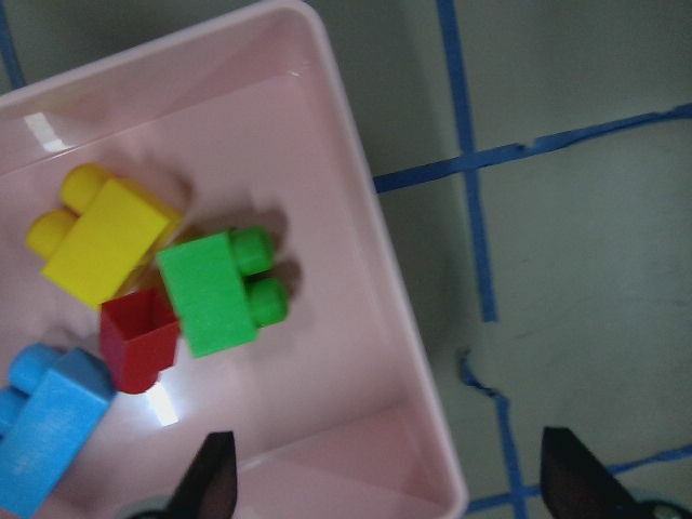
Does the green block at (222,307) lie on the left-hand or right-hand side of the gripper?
Left
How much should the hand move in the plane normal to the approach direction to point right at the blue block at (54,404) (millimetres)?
175mm left and 36mm down
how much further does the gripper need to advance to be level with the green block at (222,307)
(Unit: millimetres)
About 116mm
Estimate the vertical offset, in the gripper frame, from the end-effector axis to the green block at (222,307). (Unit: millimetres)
19mm up
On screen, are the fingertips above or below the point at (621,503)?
Above
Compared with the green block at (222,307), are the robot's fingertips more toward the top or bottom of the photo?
Bottom
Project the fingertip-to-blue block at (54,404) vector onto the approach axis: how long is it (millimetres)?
About 114mm
